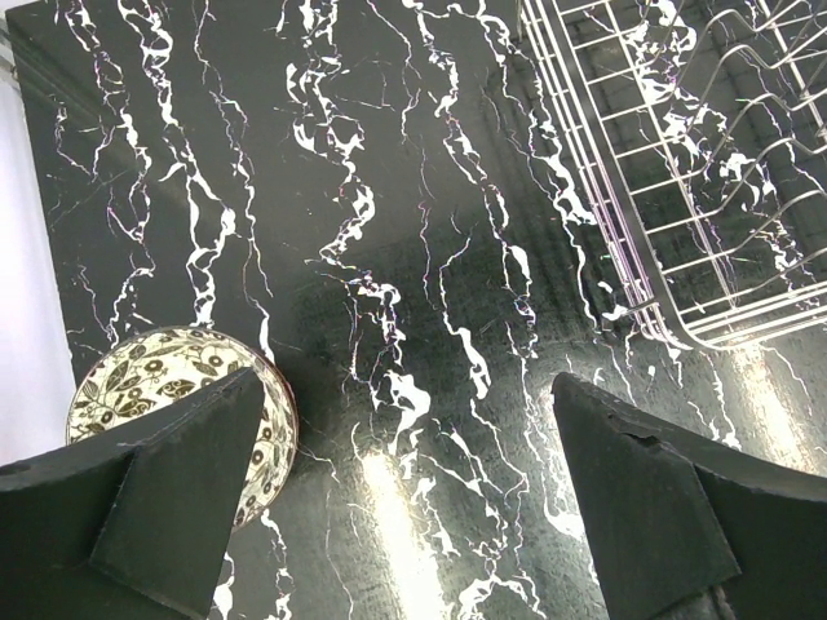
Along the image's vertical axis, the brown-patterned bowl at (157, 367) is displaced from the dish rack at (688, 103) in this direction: down.
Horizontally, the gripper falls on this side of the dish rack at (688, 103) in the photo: left
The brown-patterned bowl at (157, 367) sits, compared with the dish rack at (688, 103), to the left in the photo.
